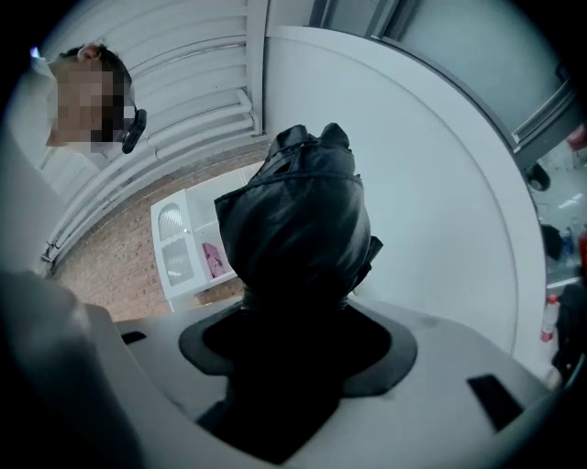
Measured from the camera, is the spot at pixel x=387, y=225 farther than the spot at pixel x=373, y=132? Return JSON. Answer: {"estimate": true}
Work out how far the spot at pixel x=177, y=249 is from the camera's viewpoint. I need it in inches. Return JSON. Answer: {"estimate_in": 26.9}
Check the photo: how much farther is the spot at pixel x=267, y=113 than the spot at pixel x=369, y=153, in inches? Return JSON. Answer: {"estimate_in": 29.1}
How far away does the spot at pixel x=395, y=191 sit from the point where this was shot, in inches? Return JSON. Answer: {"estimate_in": 18.3}
What depth would a depth sensor at the camera report for the spot at pixel x=412, y=276, in inches? Return JSON. Answer: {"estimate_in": 19.5}
What distance is there between the spot at pixel x=369, y=153 and the spot at pixel x=412, y=276, in inches? Return JSON. Answer: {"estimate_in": 22.7}
